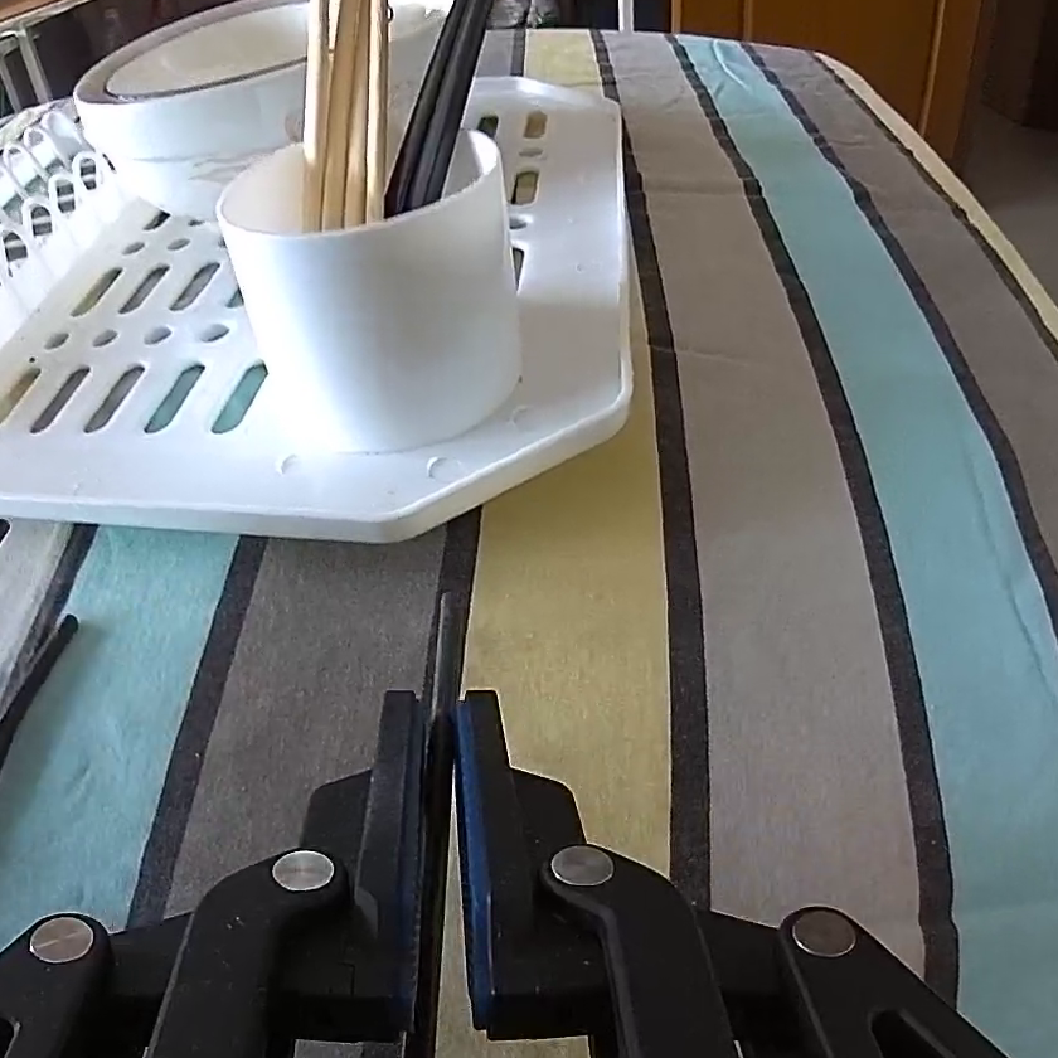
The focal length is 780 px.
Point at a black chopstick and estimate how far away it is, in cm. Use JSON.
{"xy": [438, 111], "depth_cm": 17.4}
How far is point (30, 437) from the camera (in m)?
0.219
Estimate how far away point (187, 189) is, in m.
0.247
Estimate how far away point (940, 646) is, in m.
0.150
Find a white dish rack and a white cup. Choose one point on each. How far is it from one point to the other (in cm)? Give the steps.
White dish rack: pixel (40, 344), depth ≈ 25.8 cm
White cup: pixel (383, 326), depth ≈ 16.3 cm
Gap across the image ≈ 13.6 cm
Depth gap = 25.8 − 16.3 = 9.5 cm
Total distance = √(gap across the image² + depth gap²) = √(13.6² + 9.5²) = 16.6 cm
